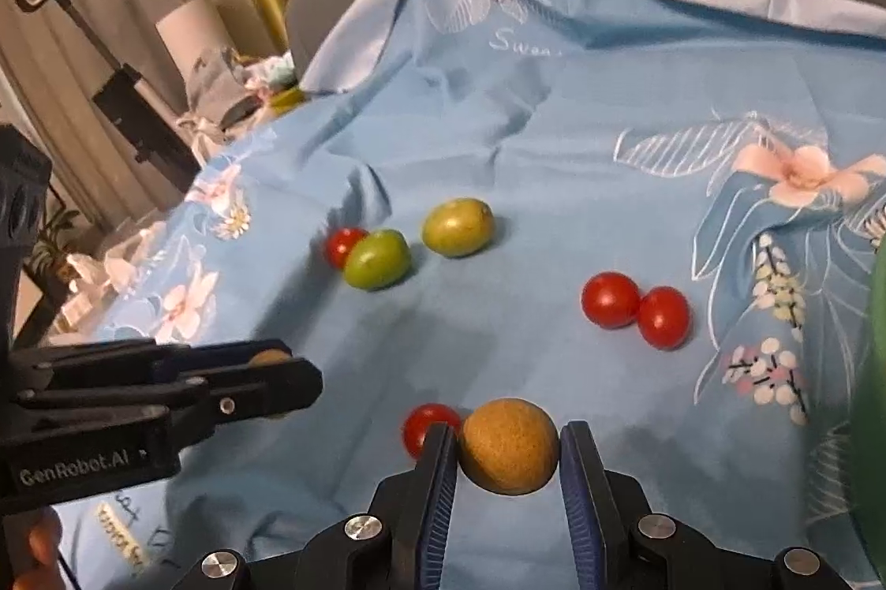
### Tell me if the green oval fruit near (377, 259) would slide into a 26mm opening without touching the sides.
No

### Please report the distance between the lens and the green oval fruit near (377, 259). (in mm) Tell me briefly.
289mm.

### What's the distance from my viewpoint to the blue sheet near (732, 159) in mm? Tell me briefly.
The depth is 261mm.

